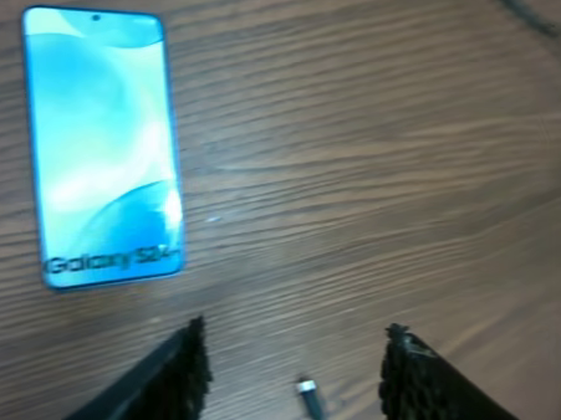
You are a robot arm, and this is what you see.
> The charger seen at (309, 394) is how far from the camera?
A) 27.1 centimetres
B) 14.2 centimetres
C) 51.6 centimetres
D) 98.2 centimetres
A
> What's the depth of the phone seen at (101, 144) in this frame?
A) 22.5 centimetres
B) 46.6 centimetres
A
